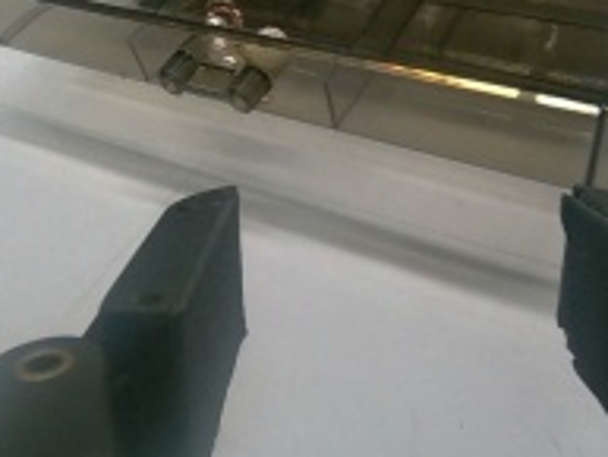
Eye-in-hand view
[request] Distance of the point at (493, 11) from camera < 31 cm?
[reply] yes
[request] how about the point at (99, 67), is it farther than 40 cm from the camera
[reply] no
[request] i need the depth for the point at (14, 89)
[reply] 29.8 cm
